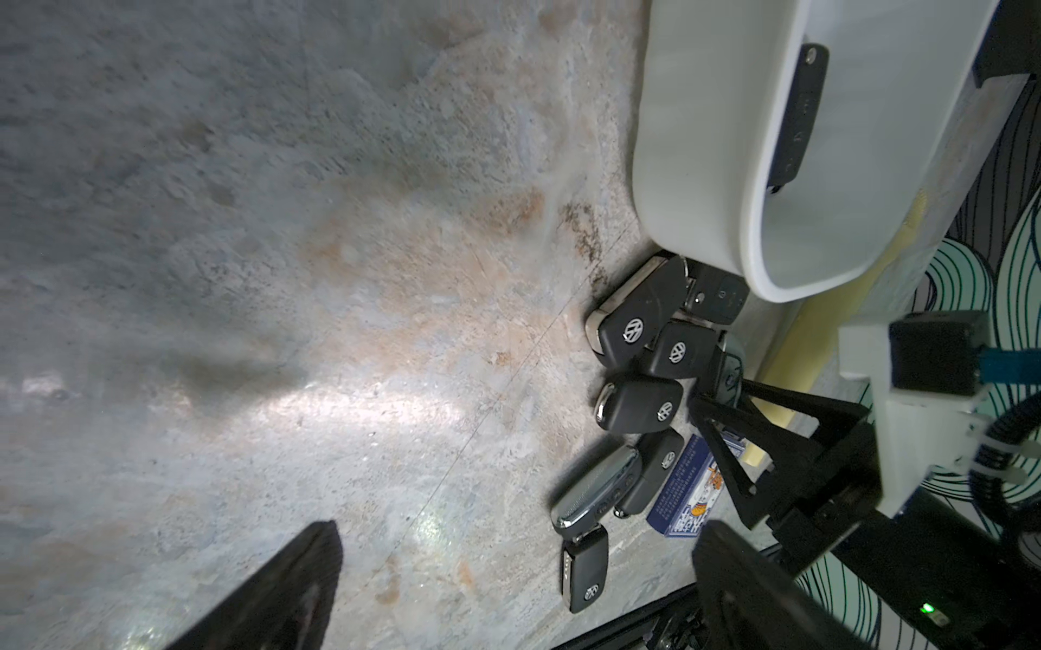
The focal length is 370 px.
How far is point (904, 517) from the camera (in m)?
0.20
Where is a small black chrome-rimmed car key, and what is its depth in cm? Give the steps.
Location: (659, 448)
Edge pixels: (619, 517), (671, 428)
Apparent span = √((671 - 619)² + (517 - 428)²) = 103 px
Real span ≈ 6.9 cm
Distance = focal length · real span / apparent span = 370 · 6.9 / 103 = 24.8 cm
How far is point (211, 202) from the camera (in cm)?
9.6
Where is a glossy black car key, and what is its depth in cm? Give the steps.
Location: (685, 344)
Edge pixels: (671, 378), (687, 322)
Apparent span = √((687 - 671)² + (378 - 322)²) = 58 px
Real span ≈ 3.3 cm
Distance = focal length · real span / apparent span = 370 · 3.3 / 58 = 21.1 cm
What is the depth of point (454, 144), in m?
0.12
